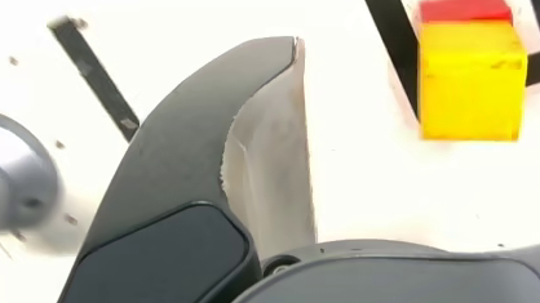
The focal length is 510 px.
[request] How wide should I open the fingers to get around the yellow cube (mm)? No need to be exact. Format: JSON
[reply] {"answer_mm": 41}
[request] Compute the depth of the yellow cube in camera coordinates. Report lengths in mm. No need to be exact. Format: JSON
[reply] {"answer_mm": 198}
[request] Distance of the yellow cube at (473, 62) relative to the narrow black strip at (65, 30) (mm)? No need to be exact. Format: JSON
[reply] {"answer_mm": 250}
